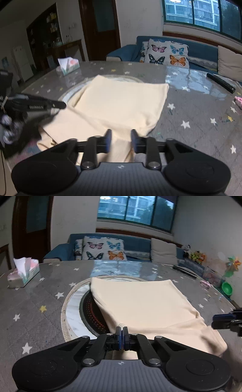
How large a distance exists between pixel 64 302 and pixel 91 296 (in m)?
0.07

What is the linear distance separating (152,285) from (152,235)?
8.526ft

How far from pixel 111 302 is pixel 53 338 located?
154mm

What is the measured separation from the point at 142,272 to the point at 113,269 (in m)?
0.12

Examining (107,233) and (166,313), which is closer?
(166,313)

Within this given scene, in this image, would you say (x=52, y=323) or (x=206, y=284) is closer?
(x=52, y=323)

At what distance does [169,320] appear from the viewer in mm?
240

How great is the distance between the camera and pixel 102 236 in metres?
1.52

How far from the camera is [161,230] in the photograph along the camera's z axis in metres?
2.37

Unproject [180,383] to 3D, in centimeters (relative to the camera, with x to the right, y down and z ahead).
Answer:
(2.8, 3.9, 3.7)

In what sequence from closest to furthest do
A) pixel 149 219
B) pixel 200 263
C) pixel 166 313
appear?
pixel 166 313, pixel 200 263, pixel 149 219

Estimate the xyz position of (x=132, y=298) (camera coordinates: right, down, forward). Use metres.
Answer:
(0.026, -0.010, 0.289)

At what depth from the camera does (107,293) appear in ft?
0.94

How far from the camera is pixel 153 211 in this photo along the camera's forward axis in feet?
6.78

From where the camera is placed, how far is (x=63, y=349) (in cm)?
7.4

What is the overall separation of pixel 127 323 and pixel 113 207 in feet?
9.06

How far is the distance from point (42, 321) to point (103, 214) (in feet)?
8.78

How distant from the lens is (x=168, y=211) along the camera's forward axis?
2108 millimetres

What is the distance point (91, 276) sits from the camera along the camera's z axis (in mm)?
364

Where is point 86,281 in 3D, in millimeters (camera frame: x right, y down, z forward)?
(-109, -63, 332)

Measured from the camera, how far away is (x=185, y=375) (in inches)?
1.62

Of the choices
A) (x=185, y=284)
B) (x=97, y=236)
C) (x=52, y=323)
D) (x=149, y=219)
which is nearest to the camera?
(x=52, y=323)

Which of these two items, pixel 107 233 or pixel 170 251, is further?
pixel 170 251
